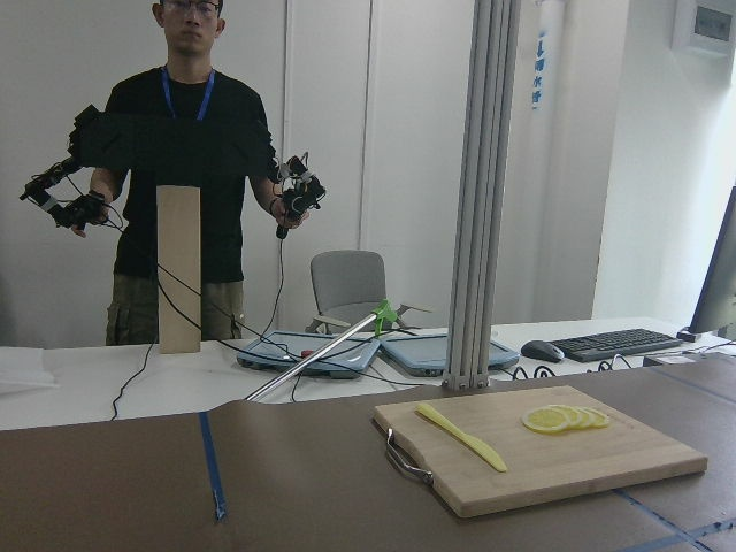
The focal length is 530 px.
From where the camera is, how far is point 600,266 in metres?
2.509

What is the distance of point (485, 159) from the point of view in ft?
2.514

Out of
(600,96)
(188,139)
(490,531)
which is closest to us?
(490,531)

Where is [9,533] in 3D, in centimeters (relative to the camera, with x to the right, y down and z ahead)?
(-30.8, 21.8, 45.5)

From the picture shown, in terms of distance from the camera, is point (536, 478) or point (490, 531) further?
point (536, 478)

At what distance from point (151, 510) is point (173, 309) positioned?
81.3cm

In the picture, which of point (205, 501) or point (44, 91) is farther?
point (44, 91)

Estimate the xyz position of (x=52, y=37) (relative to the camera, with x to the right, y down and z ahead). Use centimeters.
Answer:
(-128.9, -98.6, 216.7)

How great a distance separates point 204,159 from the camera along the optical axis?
1221mm

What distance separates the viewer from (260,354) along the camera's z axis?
1.193 meters

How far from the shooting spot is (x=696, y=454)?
620mm

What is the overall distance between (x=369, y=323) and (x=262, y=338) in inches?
10.52

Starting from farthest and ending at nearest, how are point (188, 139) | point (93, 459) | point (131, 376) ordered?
1. point (188, 139)
2. point (131, 376)
3. point (93, 459)

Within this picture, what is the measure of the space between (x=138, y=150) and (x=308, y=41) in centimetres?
158.1

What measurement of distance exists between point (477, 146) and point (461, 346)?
0.296m

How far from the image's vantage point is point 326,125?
259.5 centimetres

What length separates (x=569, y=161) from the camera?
2631 mm

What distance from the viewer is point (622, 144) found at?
7.991 feet

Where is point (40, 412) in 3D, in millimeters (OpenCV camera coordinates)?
(-571, 232, 928)

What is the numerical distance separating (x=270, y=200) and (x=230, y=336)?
0.436 meters

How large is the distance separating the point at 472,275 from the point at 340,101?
202.2 centimetres

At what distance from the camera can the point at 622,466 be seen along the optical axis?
0.587 meters

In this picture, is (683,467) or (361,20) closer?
(683,467)
